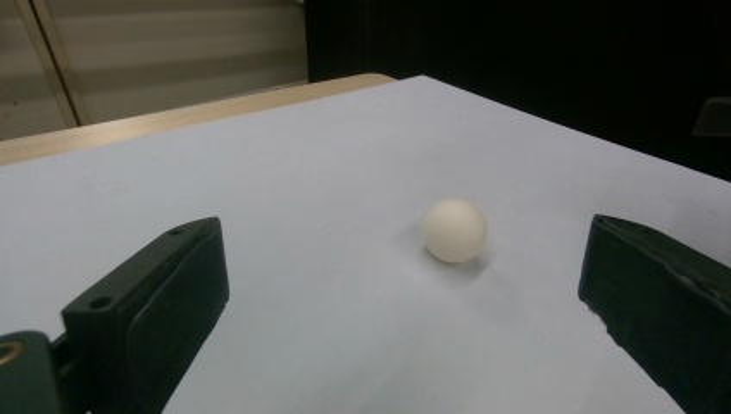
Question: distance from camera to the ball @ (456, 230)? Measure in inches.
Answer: 8.6 in

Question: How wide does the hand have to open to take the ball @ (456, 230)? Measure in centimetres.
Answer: 3.9 cm

